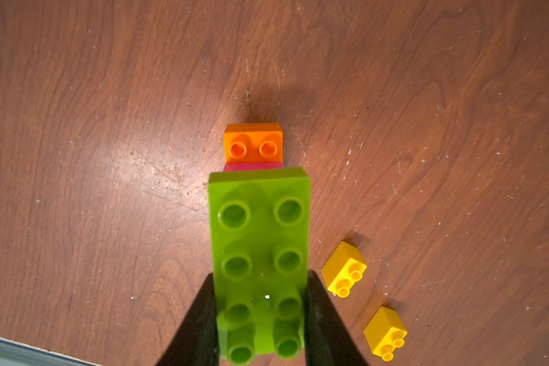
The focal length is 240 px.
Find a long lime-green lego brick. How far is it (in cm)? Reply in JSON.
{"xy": [260, 237], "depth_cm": 7.6}
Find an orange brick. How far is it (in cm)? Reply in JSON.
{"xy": [253, 143], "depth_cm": 13.3}
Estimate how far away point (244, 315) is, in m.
0.081
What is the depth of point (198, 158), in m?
0.173
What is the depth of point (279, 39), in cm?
15.2
